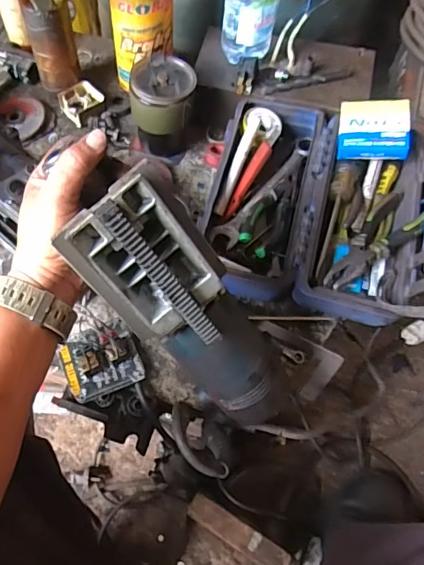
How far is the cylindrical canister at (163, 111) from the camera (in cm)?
65.9
